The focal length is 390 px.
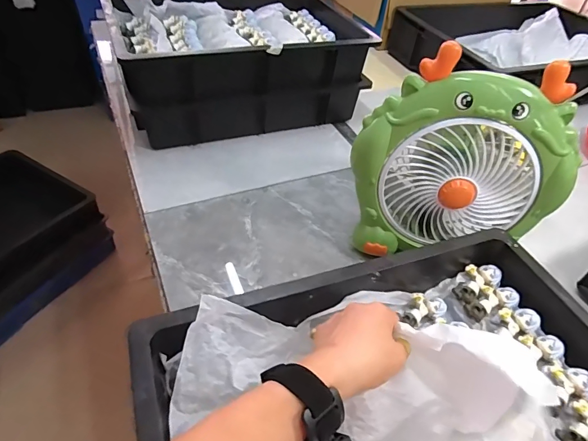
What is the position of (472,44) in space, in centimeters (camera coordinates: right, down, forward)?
(50.8, -50.2, 108.4)

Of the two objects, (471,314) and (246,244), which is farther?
(246,244)

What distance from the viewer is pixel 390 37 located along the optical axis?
104.0 centimetres

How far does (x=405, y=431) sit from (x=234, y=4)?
801 mm

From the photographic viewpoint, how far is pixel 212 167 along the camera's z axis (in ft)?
2.117

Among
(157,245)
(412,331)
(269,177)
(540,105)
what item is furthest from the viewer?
(269,177)

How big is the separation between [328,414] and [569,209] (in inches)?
24.82

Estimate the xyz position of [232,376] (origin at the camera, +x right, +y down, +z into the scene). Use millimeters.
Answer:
(-55, 139, 351)

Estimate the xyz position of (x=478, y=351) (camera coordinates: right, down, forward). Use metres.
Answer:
(0.142, 0.101, 0.297)

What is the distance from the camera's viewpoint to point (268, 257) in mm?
540

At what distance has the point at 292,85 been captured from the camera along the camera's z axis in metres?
0.669

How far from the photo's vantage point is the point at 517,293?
0.456m

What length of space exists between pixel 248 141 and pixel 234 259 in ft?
0.857

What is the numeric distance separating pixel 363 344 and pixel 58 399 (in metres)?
1.749

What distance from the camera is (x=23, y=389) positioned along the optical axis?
1546 millimetres

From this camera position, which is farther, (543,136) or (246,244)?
(246,244)

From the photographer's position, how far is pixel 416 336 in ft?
1.146

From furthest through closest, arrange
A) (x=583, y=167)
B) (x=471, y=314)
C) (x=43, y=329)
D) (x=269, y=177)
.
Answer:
(x=43, y=329) > (x=583, y=167) > (x=269, y=177) > (x=471, y=314)

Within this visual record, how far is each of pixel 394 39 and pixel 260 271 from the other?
82.4 centimetres

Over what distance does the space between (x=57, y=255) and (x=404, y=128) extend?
4.944 ft

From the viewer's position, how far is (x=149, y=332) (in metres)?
0.349

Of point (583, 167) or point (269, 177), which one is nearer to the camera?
point (269, 177)

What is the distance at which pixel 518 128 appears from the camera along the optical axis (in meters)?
0.409
